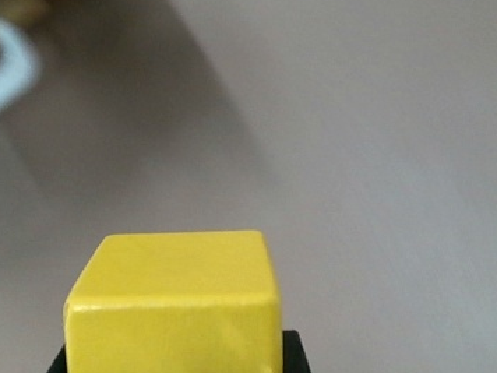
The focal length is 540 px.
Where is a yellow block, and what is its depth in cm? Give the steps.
Position in the image: (175, 315)
Endpoints: (69, 365), (281, 359)
Apparent size = √((281 − 69)² + (365 − 359)²) = 212 px
Real size ≈ 4.9 cm
Distance from the camera = focal length × real size ÷ apparent size = 540 × 4.9 ÷ 212 = 12.5 cm
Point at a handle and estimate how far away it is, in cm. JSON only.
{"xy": [13, 74], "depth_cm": 29.3}
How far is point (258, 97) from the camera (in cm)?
41.7
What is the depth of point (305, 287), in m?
0.42
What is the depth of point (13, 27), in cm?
28.8
